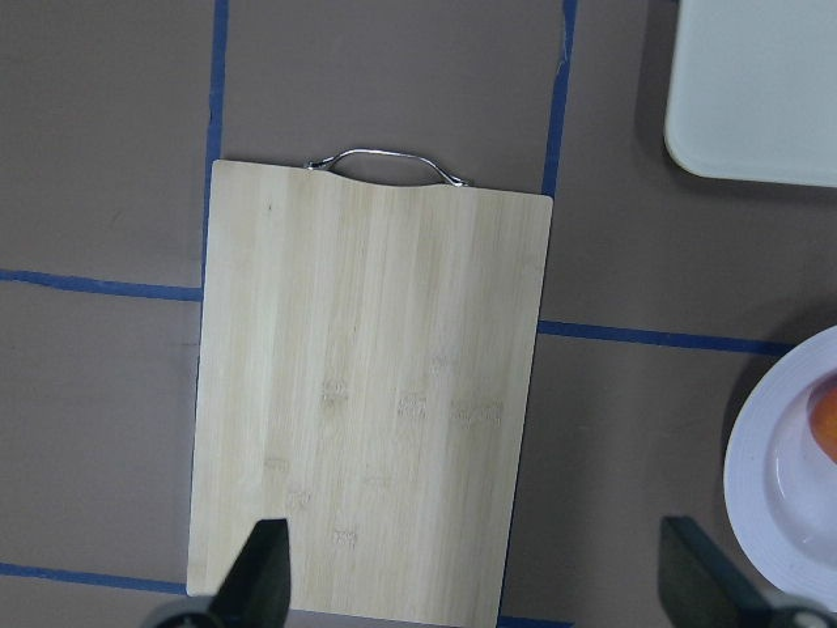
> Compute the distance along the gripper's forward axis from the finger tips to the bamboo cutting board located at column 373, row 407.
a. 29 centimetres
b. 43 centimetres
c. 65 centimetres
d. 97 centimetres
a.
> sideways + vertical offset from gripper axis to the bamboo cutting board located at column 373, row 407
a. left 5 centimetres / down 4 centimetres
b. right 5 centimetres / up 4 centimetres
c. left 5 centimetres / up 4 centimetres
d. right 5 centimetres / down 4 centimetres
a.
